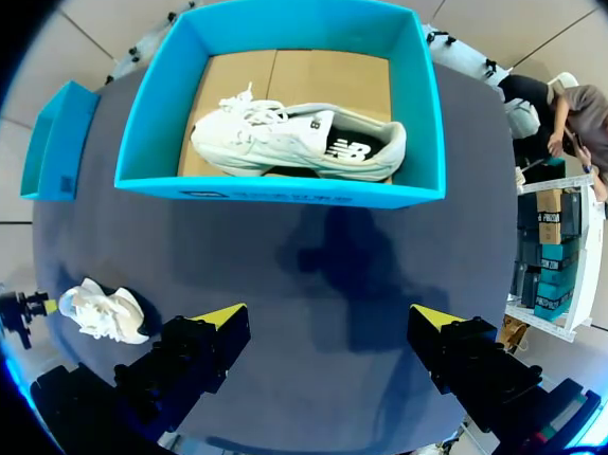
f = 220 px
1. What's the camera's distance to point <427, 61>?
182 mm, roughly.
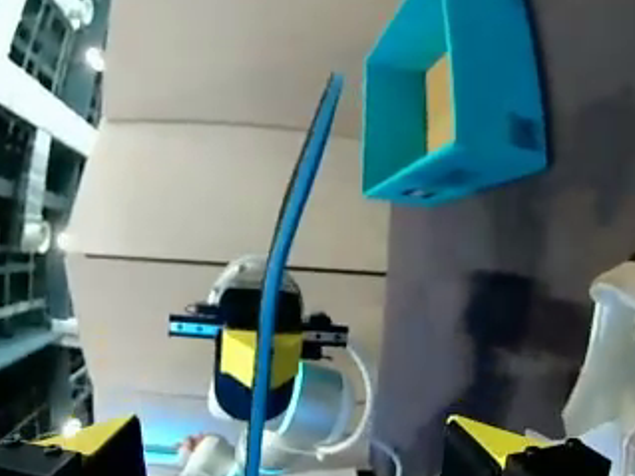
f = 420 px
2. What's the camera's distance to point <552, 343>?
429 mm, roughly.
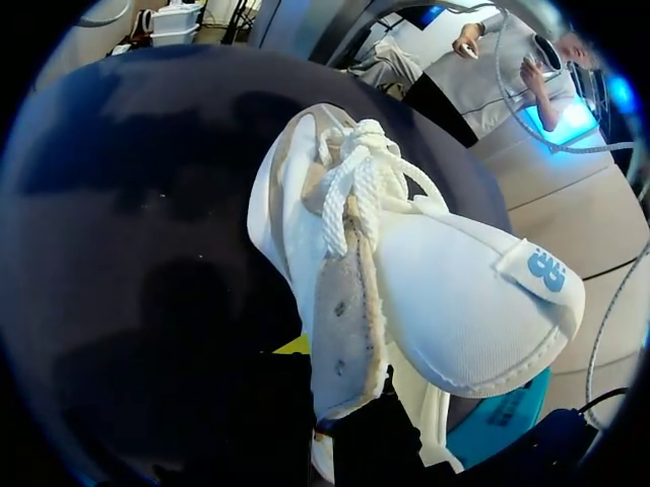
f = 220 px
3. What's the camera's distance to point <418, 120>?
371 mm, roughly.
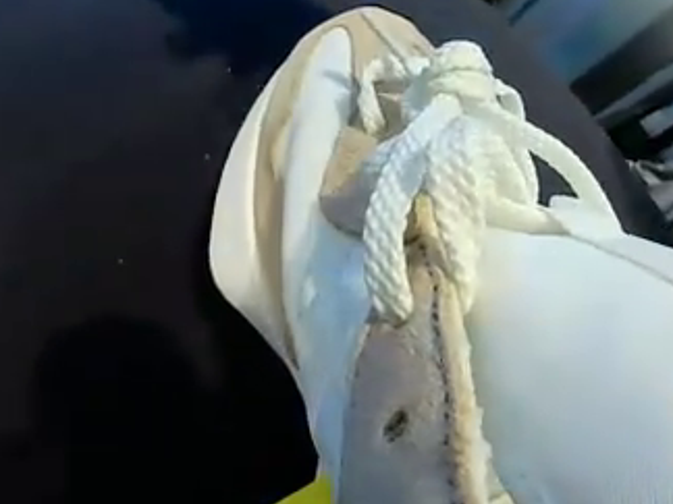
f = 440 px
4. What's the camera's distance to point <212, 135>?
215 mm, roughly.
